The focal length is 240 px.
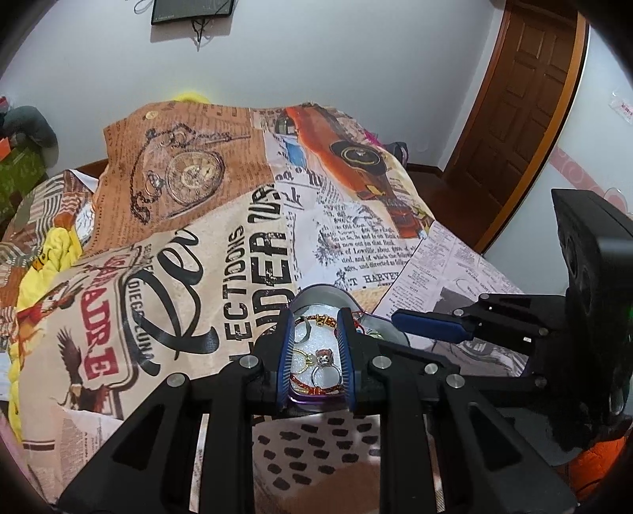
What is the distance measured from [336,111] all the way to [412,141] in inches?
53.13

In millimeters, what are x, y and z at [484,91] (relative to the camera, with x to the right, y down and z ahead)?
(1371, -1335, 1285)

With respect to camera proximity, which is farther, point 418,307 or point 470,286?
point 470,286

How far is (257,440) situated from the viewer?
0.13 meters

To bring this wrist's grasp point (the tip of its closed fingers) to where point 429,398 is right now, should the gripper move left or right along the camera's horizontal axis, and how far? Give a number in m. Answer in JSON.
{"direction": "right", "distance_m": 0.037}

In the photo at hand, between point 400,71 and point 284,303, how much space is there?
5.599ft

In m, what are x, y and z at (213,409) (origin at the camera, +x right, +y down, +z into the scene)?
(-0.030, 0.045, 0.055)

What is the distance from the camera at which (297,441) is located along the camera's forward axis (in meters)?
0.13

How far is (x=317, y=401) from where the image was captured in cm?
13.5

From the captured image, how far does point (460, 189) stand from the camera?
1825mm

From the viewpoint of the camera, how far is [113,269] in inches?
9.10

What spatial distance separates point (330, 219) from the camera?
31.0 centimetres

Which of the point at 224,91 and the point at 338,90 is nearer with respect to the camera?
the point at 224,91

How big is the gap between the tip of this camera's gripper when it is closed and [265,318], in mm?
90

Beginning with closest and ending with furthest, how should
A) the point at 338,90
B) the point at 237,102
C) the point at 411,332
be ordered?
the point at 411,332, the point at 237,102, the point at 338,90

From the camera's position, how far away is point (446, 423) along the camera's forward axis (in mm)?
54

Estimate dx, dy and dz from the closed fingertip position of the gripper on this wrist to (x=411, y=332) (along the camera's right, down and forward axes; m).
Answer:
(0.066, 0.020, 0.025)

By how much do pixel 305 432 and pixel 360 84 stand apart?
1.64 meters

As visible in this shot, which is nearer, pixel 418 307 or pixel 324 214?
pixel 418 307

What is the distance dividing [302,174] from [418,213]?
0.21 m

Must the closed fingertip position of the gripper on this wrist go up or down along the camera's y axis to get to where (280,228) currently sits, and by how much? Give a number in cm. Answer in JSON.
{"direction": "up", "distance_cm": 6.5}

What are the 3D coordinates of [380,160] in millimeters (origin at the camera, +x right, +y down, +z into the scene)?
(176, -262, 626)

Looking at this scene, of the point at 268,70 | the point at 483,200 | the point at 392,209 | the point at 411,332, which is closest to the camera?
the point at 411,332

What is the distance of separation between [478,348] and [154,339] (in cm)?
31.8

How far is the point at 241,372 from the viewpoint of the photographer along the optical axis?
7.3 cm

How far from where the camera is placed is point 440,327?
13.7 cm

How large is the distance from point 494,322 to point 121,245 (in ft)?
1.73
